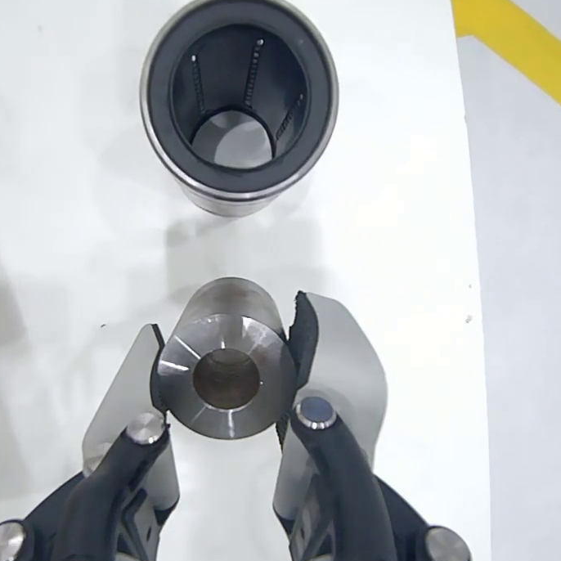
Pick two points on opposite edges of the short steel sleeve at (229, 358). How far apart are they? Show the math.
True size ≈ 3.4 cm
Endpoints: (159, 380), (285, 342)
Size in the image = √((285 − 159)² + (380 − 342)²) = 132 px
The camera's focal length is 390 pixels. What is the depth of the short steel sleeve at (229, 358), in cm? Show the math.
Distance = focal length × true size ÷ size in the image = 390 × 3.4 ÷ 132 = 10.0 cm
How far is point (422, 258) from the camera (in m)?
0.175
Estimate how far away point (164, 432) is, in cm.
9.1
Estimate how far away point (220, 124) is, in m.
0.162
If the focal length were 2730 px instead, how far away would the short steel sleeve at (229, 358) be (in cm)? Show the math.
Distance = focal length × true size ÷ size in the image = 2730 × 3.4 ÷ 132 = 70.3 cm
